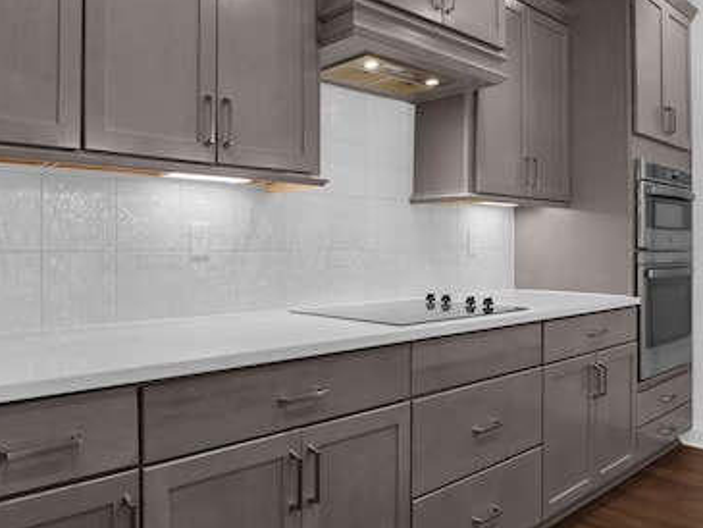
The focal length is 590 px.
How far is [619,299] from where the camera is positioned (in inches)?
122

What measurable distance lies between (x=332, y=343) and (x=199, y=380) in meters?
0.40

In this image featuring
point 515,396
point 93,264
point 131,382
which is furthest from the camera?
point 515,396

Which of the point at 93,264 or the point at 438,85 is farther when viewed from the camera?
the point at 438,85

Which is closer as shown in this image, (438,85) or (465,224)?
(438,85)

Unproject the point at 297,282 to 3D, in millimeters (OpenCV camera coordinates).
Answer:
(-225, 71, 2341)

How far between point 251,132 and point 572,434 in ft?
6.14

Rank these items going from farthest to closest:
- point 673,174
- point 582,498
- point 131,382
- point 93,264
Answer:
point 673,174, point 582,498, point 93,264, point 131,382

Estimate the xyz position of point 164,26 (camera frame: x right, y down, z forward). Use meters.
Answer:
(-0.52, -0.66, 1.55)

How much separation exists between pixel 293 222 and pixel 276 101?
0.60 metres

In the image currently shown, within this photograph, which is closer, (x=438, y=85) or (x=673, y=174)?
(x=438, y=85)

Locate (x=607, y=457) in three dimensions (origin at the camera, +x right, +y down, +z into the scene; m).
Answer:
(1.13, 0.87, 2.92)

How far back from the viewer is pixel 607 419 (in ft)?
9.59

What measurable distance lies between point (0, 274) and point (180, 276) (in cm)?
58

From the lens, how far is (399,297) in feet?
9.20

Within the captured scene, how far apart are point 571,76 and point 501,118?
77 cm

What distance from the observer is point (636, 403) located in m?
3.20

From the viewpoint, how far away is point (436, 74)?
7.87 ft

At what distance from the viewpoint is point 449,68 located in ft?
7.56

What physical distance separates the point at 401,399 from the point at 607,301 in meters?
1.59

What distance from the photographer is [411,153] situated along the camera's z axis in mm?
2882

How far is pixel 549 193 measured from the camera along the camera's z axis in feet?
10.6

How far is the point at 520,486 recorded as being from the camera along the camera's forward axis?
2.35 meters
